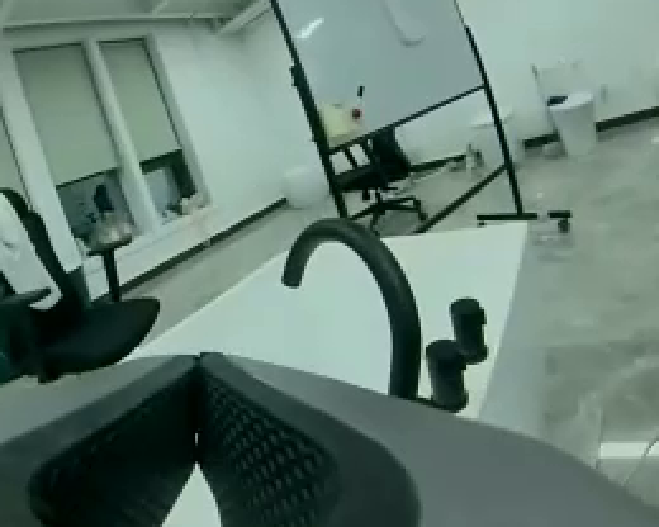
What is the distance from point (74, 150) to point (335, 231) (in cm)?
359.9

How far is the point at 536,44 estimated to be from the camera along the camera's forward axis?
3.227 metres

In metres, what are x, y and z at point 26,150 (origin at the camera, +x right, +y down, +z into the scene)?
(-2.543, -0.878, 2.485)

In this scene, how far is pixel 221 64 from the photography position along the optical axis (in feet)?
14.135

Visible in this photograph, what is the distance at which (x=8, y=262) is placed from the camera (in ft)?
3.986

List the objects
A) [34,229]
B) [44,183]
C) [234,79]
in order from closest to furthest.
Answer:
[34,229]
[44,183]
[234,79]

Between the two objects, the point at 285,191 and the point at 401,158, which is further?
the point at 285,191

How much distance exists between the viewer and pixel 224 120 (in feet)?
14.226

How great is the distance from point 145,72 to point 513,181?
12.462ft

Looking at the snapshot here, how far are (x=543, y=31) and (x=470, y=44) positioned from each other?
6.665 ft

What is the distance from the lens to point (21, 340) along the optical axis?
1.144 m

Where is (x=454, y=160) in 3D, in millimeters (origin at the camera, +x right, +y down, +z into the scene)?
(1372, -1039, 4137)

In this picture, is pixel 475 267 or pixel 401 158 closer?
pixel 475 267

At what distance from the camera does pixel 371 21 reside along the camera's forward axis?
1386mm

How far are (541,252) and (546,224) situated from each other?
0.233 meters

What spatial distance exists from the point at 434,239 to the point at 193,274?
110.03 inches

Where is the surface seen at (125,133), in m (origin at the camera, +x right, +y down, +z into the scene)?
(-1.985, -1.260, 3.266)

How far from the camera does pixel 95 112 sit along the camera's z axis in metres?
3.063

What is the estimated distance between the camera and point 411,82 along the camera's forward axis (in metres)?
1.544

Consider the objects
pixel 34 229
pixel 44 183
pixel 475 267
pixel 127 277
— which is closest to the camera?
pixel 475 267

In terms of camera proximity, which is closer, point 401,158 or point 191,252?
point 401,158

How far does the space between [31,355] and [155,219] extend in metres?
2.678

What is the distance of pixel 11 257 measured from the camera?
1224 millimetres
